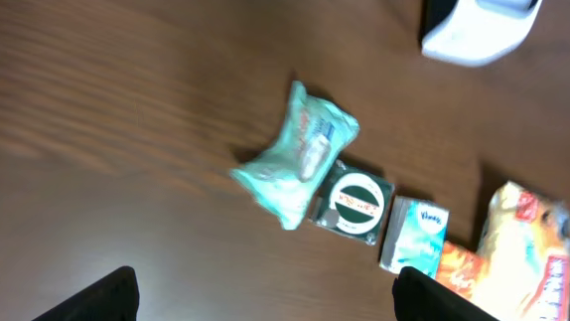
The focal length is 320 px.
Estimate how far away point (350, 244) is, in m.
0.323
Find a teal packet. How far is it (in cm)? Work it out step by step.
Pixel: (282, 176)
Endpoints: (260, 204), (332, 102)
Apparent size = sqrt((332 - 260)**2 + (204 - 102)**2) = 125 px
Actual size ~ 11.3 cm
Distance = focal length * actual size / apparent size = 320 * 11.3 / 125 = 28.9 cm
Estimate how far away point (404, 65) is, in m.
0.339
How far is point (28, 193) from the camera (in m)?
0.256
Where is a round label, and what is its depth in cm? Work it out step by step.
Pixel: (356, 200)
Endpoints: (356, 173), (356, 234)
Apparent size = 234 - 173 = 61 px
Actual size ~ 5.6 cm
Distance = focal length * actual size / apparent size = 320 * 5.6 / 61 = 29.4 cm
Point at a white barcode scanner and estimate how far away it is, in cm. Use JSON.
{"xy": [478, 22], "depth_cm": 29.2}
